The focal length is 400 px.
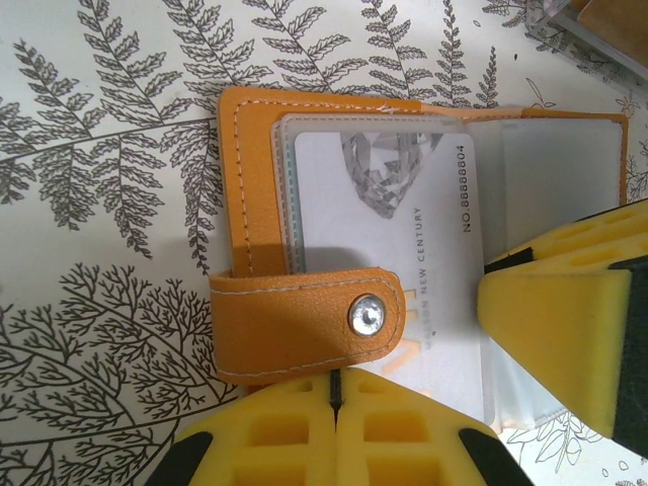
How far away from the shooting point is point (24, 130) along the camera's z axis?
76mm

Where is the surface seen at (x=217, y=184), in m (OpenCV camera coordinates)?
(-0.026, -0.014, 0.093)

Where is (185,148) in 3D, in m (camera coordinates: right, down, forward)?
(-0.032, -0.022, 0.090)

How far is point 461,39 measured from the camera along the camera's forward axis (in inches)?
5.16

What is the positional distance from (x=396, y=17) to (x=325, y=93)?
0.122ft

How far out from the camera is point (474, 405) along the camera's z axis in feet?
0.369

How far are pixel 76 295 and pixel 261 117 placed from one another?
0.055 m

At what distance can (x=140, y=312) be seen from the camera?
0.084 metres

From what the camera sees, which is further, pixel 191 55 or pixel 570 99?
pixel 570 99

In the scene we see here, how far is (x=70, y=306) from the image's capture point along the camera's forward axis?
0.079m

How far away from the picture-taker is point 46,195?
78mm

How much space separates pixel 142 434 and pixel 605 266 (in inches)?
4.00

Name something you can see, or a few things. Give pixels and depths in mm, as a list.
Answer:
- snap strap (304, 324): 83 mm
- orange card holder (253, 203): 90 mm
- pale credit card (396, 203): 104 mm

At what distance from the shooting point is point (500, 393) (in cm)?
11.8

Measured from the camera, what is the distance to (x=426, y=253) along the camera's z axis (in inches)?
4.23

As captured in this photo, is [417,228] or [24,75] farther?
[417,228]

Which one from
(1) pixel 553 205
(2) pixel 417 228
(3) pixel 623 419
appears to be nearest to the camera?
(3) pixel 623 419

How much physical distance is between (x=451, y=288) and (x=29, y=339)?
99 millimetres
